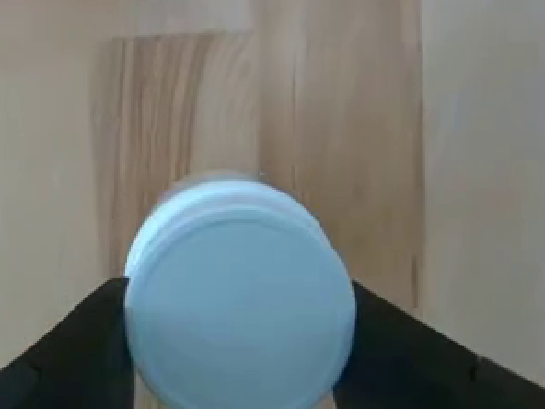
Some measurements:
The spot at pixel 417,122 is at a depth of 165 millimetres.
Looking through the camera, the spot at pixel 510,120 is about 168 millimetres away.
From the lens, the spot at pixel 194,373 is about 91 millimetres away.
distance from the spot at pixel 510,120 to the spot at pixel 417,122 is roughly 25 millimetres
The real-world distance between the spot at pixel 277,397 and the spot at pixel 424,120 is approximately 96 millimetres.
